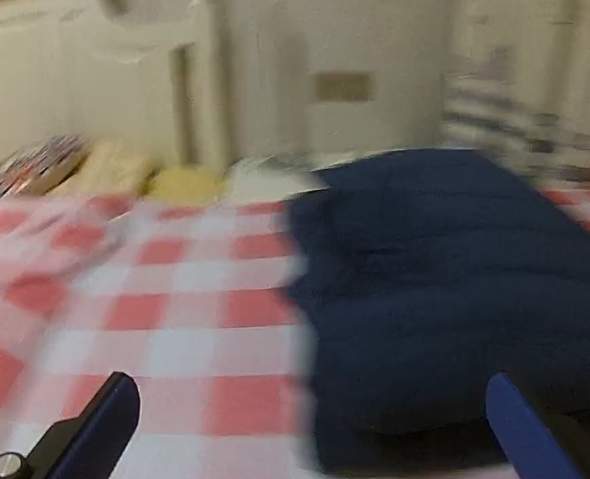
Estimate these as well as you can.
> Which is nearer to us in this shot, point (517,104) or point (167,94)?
Point (517,104).
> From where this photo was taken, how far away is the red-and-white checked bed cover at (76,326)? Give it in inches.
Roughly 13.6 in.
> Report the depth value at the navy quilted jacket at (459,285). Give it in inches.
Roughly 8.6 in.
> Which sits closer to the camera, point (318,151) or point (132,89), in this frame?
Point (132,89).
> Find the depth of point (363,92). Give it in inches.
Roughly 45.2 in.
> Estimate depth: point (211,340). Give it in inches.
Roughly 13.2 in.
